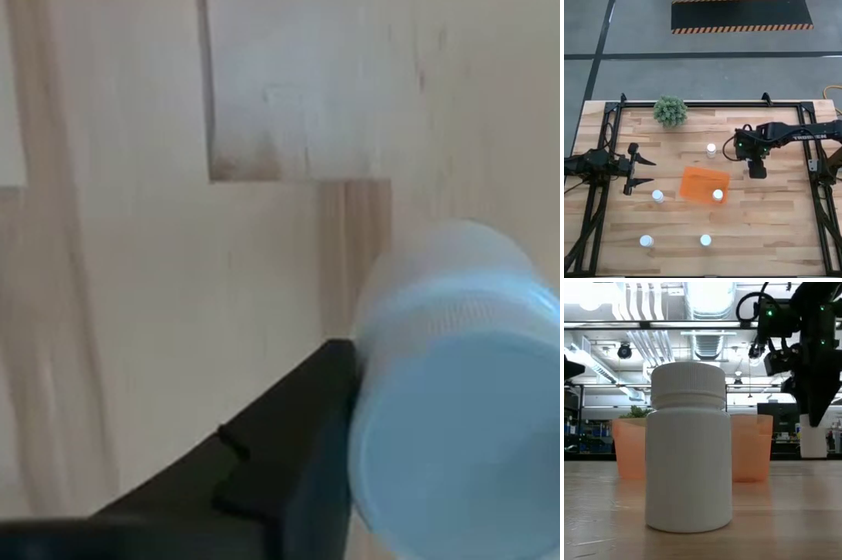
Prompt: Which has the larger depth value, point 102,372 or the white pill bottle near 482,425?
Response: point 102,372

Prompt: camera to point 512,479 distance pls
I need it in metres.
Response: 0.089

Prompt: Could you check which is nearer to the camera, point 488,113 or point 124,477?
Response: point 488,113

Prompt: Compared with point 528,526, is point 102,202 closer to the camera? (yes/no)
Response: No.

